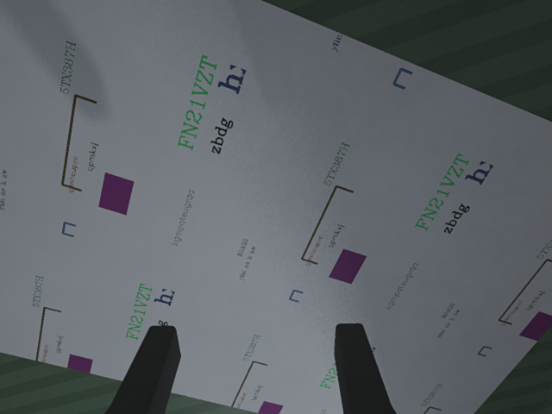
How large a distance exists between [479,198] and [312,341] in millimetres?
112

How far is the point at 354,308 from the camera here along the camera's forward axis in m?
0.202

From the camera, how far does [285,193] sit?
0.174 m

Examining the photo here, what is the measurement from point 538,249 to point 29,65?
23.7 centimetres

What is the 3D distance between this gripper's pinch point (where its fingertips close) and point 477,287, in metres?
0.127

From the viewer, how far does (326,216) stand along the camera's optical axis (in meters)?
0.179

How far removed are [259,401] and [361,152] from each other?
0.530 ft

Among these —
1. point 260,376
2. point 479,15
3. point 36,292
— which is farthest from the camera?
point 260,376

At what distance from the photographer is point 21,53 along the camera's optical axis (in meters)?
0.147

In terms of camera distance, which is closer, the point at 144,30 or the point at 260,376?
the point at 144,30

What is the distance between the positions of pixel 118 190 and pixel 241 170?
0.055m

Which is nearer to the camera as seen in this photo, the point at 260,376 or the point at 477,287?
the point at 477,287

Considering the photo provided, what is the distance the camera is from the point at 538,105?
158mm

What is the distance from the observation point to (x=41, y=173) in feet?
0.551

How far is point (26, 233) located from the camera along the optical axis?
0.593 ft

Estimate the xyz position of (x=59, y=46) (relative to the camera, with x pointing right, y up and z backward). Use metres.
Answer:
(-0.081, 0.060, -0.146)

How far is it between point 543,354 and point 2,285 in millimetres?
291

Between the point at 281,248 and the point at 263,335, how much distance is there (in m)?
0.055

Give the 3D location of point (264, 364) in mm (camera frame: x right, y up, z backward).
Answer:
(-7, -89, -219)

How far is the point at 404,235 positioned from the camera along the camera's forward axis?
18.4 centimetres

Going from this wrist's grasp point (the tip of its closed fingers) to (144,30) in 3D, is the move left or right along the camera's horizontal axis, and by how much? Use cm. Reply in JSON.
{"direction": "left", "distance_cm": 4.2}

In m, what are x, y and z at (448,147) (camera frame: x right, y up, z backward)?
(0.073, 0.025, -0.165)

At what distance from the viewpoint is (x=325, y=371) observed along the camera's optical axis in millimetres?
222

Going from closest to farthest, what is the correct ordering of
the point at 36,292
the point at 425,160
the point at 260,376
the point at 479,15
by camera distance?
the point at 479,15
the point at 425,160
the point at 36,292
the point at 260,376

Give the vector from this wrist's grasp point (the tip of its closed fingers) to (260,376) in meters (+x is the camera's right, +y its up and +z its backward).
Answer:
(-0.002, -0.051, -0.091)

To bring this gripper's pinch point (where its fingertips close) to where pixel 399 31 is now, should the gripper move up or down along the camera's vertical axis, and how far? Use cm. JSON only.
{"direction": "up", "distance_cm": 11.2}
